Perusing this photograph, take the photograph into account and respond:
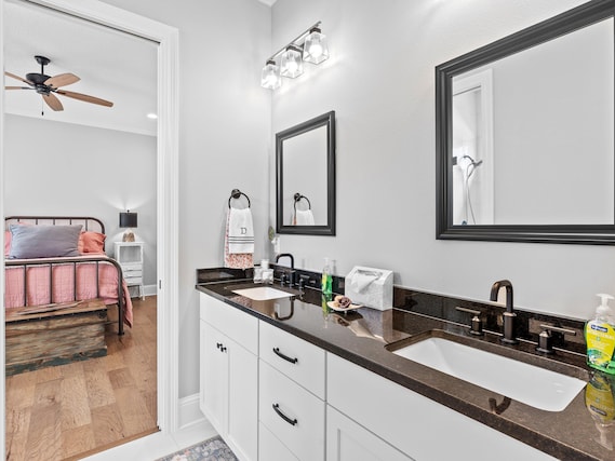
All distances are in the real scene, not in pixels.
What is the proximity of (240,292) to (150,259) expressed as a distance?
13.5 ft

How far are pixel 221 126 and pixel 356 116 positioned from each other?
89 cm

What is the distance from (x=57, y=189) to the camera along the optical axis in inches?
189

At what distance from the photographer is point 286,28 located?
7.28ft

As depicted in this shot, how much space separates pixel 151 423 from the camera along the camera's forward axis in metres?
2.06

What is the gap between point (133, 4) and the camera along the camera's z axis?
1.85 metres

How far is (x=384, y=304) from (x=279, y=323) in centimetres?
48

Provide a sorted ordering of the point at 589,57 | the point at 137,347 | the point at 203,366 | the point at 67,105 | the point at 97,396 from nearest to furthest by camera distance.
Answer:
the point at 589,57 < the point at 203,366 < the point at 97,396 < the point at 137,347 < the point at 67,105

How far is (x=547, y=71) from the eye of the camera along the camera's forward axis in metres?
1.09

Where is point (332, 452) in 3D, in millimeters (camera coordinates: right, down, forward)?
(75, 686, 1072)

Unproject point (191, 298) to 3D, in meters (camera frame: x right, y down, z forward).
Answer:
(-0.69, 0.41, 2.05)

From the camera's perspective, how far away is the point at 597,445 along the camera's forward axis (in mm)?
600

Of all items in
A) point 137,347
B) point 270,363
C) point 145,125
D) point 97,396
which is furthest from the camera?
point 145,125

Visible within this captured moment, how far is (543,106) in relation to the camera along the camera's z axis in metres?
1.10

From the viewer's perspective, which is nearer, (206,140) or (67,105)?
(206,140)

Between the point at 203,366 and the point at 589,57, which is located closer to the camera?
the point at 589,57

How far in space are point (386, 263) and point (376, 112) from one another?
2.31 ft

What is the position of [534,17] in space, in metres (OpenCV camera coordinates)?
(0.71, -0.67, 1.12)

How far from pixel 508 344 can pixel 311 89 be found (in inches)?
63.9

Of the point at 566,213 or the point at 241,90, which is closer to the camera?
the point at 566,213

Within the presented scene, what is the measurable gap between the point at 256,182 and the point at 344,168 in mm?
740

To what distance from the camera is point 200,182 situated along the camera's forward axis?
2.07 metres

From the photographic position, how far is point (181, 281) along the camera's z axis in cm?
201
